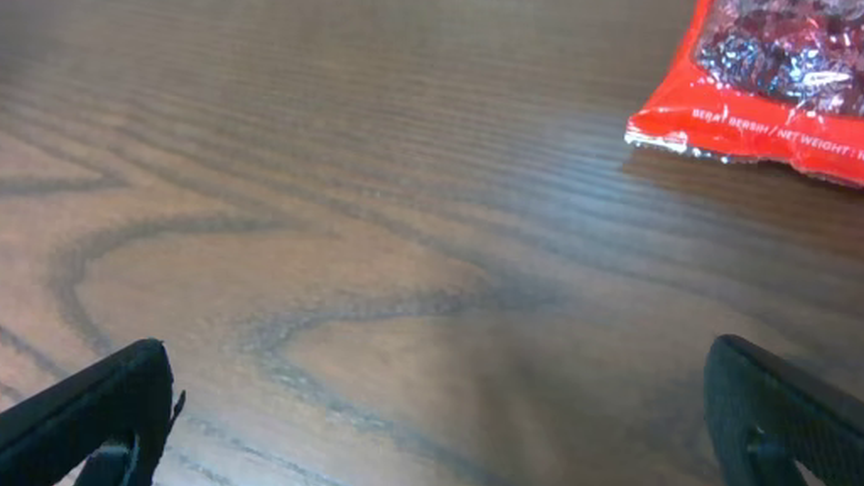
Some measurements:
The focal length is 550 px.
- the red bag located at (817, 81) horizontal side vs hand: Right.
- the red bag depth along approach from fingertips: 0.107 metres.
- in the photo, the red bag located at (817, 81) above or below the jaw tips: Above.
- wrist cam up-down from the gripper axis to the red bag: 0.026 metres up.
